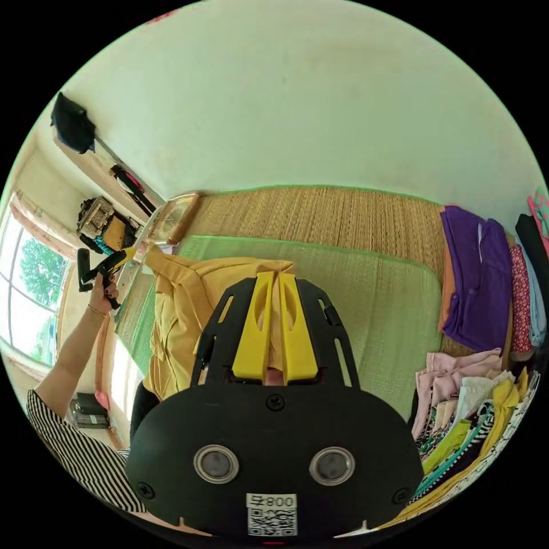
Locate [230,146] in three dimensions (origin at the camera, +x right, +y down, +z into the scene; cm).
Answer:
(-17.7, -50.9, 48.2)

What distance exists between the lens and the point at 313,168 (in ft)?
1.626

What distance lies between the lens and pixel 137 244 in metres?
0.804

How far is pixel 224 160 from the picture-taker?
0.560 metres

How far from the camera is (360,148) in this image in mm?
355

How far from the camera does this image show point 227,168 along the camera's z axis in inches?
23.75

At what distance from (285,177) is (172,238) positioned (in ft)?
2.004

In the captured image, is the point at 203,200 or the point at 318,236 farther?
the point at 203,200

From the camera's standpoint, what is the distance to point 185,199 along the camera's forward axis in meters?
0.800

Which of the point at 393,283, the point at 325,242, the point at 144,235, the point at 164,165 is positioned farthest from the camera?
the point at 144,235

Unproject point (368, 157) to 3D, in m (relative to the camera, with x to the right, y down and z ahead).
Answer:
(0.289, -0.379, 0.371)

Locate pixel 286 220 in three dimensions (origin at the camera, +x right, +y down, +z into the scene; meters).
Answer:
(0.036, -0.203, 0.544)

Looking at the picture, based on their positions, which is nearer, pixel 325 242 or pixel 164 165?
pixel 325 242

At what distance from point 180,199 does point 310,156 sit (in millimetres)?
814

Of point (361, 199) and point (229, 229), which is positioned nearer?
point (361, 199)

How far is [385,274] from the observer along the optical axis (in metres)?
0.370

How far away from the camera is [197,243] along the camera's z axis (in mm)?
672

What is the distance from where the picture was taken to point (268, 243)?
1.751 ft

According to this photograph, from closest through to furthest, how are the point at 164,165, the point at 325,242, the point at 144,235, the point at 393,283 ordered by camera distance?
1. the point at 393,283
2. the point at 325,242
3. the point at 164,165
4. the point at 144,235

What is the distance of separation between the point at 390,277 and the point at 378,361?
216 millimetres

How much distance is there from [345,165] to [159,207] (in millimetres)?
1149

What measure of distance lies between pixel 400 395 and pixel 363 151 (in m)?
0.677

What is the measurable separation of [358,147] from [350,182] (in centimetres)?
14.4
